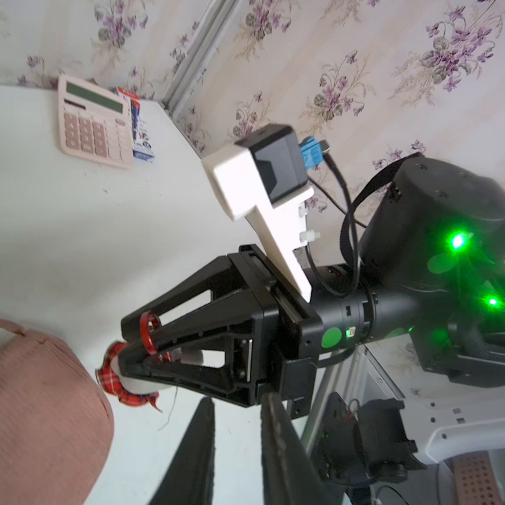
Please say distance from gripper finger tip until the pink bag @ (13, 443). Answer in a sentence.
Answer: The pink bag sits 25.2 centimetres from the gripper's fingertips.
